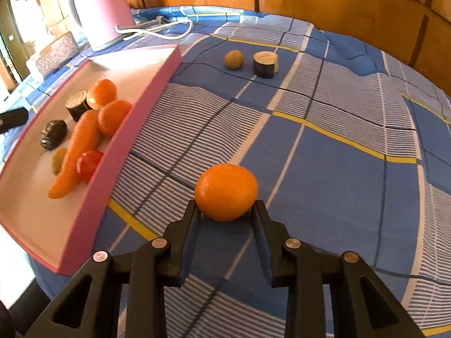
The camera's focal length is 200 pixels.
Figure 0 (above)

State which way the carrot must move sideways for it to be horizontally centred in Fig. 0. right
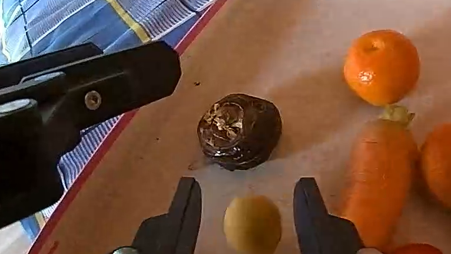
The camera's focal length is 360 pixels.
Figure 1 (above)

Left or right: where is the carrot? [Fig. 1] right
